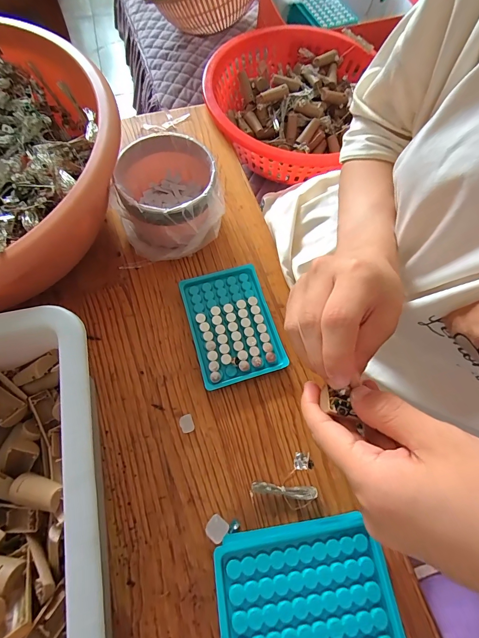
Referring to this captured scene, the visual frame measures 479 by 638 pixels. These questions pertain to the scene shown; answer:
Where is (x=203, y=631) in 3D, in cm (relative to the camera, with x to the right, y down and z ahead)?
(-3.1, 26.3, 29.7)

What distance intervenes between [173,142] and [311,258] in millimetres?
220

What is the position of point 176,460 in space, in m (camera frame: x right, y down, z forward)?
(-0.064, 0.140, 0.335)

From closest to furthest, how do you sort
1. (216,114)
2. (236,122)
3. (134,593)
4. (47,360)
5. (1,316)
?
(1,316)
(47,360)
(134,593)
(216,114)
(236,122)

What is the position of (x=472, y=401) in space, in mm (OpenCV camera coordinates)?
(179, 61, 256)

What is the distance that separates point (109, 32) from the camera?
1.297 meters

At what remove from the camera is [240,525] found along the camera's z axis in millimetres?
321

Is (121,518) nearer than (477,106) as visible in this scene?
No

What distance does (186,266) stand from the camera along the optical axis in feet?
1.313

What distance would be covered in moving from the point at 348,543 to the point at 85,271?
38.4 centimetres

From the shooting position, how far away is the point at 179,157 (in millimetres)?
392

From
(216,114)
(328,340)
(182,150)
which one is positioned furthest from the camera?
(216,114)

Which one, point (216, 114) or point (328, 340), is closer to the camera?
point (328, 340)

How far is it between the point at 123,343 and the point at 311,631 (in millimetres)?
295

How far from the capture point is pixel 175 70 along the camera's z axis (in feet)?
2.152

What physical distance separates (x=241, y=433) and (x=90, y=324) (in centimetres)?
20.9

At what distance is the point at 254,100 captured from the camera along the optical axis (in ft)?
1.853

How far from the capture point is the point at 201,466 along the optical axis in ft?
1.099

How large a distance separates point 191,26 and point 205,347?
731 millimetres

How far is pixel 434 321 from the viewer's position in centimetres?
24.4

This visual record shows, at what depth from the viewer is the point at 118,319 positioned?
0.376m

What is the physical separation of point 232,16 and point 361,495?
0.877 metres

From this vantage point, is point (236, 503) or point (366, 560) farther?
point (236, 503)
